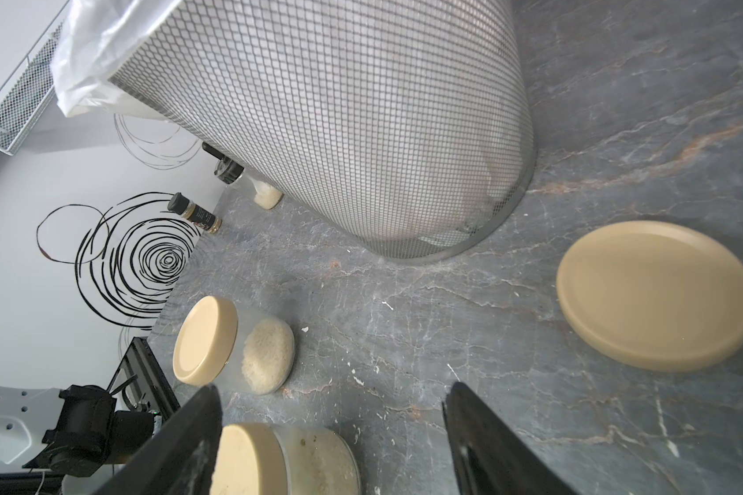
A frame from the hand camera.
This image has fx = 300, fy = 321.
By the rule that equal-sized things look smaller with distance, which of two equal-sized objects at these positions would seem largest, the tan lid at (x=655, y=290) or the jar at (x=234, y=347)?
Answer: the tan lid
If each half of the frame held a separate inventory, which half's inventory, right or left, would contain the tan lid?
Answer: right
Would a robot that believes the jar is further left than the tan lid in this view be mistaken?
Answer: no
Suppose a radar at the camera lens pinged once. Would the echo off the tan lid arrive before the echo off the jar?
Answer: yes
